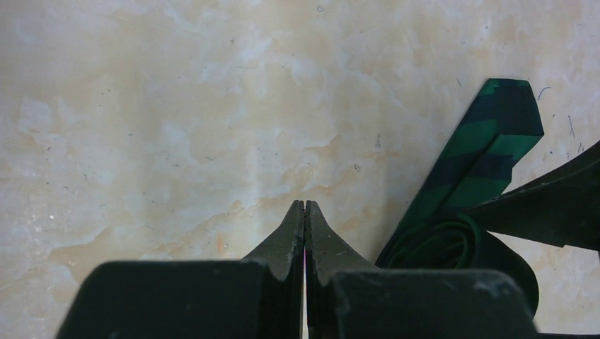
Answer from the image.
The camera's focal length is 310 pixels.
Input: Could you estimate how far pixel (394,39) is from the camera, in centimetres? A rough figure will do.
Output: 22 centimetres
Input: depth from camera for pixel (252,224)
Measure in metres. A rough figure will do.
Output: 0.19 metres
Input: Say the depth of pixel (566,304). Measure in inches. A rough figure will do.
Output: 12 inches
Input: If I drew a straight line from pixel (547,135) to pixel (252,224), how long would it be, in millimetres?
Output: 290 millimetres
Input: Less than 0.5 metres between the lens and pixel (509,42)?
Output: yes
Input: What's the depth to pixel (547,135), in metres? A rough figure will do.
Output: 0.29 metres
